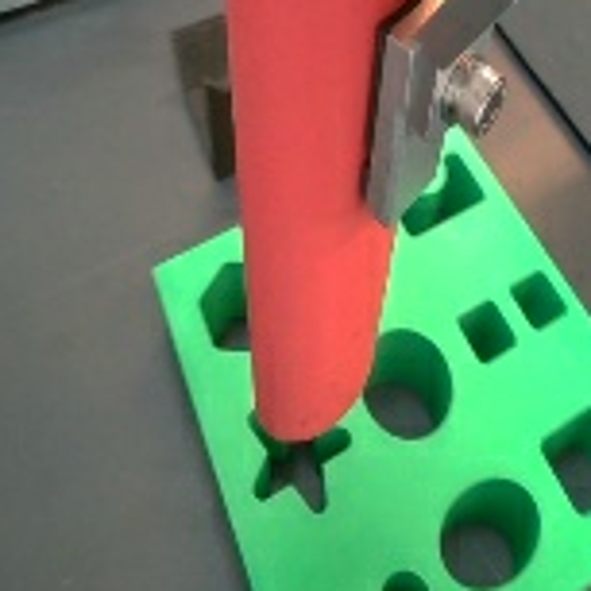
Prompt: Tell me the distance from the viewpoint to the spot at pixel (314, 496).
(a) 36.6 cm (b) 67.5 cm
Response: (a) 36.6 cm

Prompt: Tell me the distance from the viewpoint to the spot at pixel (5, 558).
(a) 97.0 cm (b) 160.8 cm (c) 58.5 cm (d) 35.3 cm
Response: (d) 35.3 cm

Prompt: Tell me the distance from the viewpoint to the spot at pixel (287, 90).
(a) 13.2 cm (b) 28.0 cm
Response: (a) 13.2 cm

